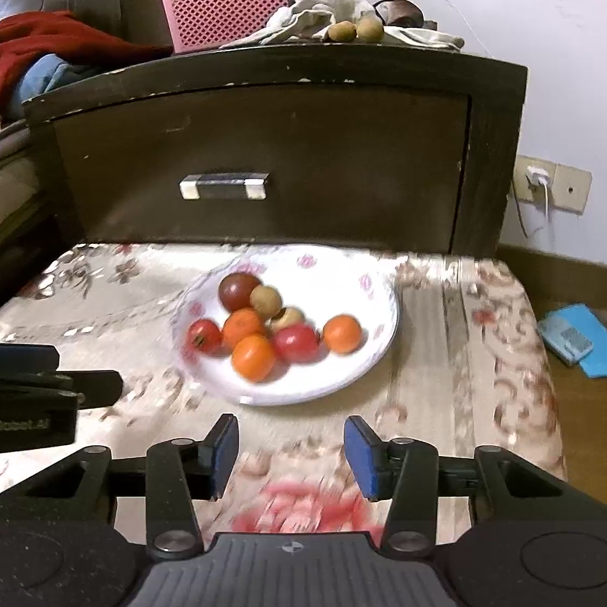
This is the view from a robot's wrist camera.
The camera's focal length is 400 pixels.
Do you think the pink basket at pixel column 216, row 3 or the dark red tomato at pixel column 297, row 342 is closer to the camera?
dark red tomato

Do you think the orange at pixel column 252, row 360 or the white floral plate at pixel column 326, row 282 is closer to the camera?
orange

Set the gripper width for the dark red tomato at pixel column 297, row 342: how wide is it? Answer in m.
0.033

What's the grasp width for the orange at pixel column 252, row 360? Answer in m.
0.031

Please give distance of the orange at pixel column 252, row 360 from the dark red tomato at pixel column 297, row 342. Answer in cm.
3.5

